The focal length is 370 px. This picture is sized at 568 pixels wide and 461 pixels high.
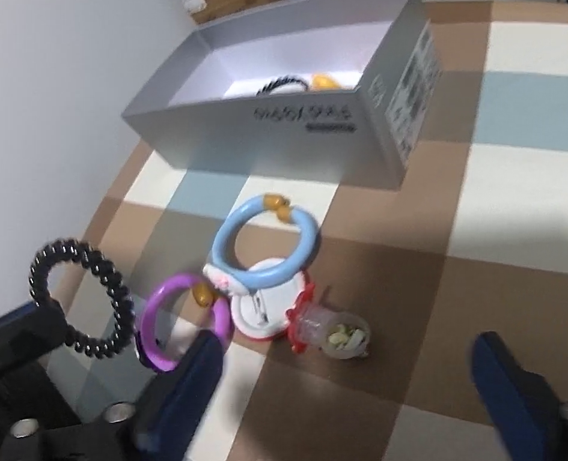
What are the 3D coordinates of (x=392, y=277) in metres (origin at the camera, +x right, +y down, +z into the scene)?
(0.044, 0.019, 0.147)

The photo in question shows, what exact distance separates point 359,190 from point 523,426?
0.444 feet

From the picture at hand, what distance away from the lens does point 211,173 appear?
247mm

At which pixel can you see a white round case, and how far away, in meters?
(267, 308), 0.166 meters

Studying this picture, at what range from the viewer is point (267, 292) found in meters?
0.171

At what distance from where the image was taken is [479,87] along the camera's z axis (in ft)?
0.575

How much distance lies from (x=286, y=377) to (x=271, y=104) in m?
0.115

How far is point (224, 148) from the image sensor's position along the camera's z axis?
0.207 m

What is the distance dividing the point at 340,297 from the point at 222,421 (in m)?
0.078

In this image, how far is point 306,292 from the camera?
15.0 centimetres

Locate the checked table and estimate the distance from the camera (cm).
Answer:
[550,239], 11.9 cm

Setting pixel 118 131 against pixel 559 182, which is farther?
pixel 118 131

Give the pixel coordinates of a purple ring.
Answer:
(180, 322)

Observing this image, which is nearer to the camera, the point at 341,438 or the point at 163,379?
the point at 163,379

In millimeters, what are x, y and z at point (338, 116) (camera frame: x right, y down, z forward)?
(20, -45, 139)

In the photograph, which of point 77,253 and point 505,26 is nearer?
point 77,253

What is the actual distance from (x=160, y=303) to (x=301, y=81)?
0.168 m

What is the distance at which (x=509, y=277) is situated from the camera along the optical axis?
0.397 ft

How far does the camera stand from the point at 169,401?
7.7 centimetres

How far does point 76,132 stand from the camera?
0.909 meters
